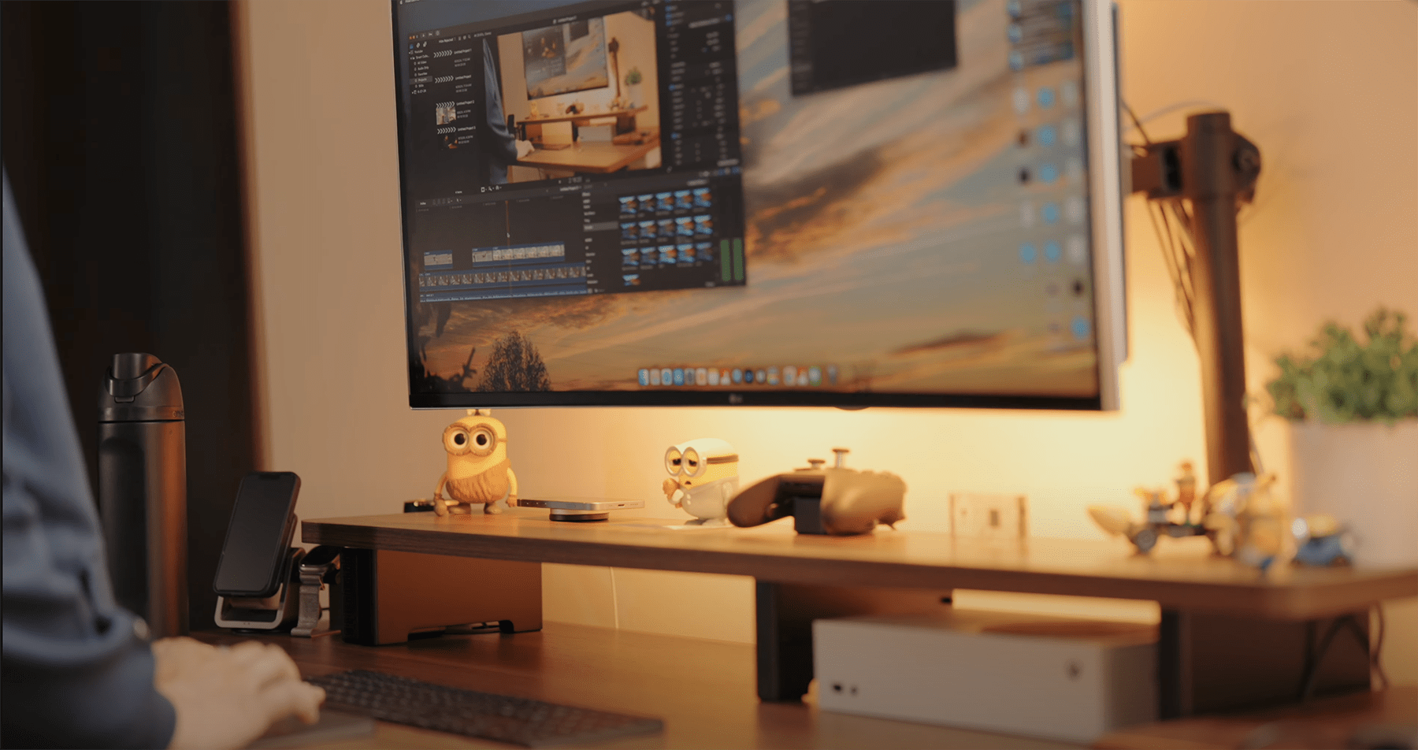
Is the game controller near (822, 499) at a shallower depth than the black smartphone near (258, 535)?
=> Yes.
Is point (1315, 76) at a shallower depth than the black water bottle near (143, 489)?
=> Yes.
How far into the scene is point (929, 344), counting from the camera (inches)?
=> 63.2 in.
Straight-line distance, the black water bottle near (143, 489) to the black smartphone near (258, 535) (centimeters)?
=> 12.6 cm.
